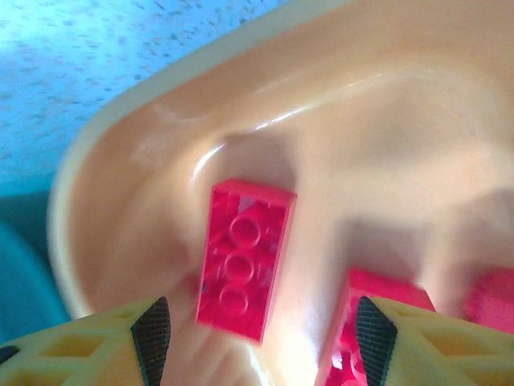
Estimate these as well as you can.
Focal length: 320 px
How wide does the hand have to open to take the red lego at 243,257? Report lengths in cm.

3.0 cm

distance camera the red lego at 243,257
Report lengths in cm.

12.6 cm

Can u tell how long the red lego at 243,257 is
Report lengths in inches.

2.5 in

